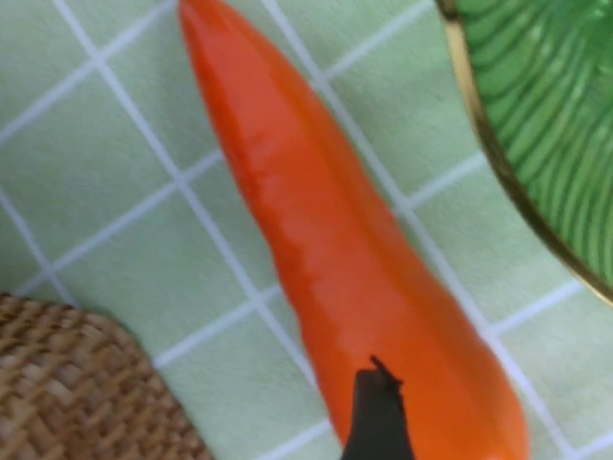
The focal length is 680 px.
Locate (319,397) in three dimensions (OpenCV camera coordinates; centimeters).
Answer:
(0.3, 4.5, 18.3)

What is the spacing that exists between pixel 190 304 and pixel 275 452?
4.7 centimetres

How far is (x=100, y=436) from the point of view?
0.505 feet

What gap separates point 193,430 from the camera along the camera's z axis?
7.31 inches

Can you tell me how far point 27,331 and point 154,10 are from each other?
0.296ft

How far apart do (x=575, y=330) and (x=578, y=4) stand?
0.08 meters

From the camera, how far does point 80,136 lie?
0.608 ft

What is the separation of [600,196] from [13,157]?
152 mm

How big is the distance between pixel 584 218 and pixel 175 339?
0.11 meters

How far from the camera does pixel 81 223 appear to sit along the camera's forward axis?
0.19m

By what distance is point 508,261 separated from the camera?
0.17 metres

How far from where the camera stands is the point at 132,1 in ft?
0.60

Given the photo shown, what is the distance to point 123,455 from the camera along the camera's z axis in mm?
155

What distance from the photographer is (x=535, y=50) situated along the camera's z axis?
6.14 inches

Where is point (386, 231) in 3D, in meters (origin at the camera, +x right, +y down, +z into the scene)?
(0.018, 0.000, 0.154)

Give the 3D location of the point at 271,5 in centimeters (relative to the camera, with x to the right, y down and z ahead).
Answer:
(-0.9, -5.9, 18.1)

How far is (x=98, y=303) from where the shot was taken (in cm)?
18.8

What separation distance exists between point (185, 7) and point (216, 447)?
116 millimetres
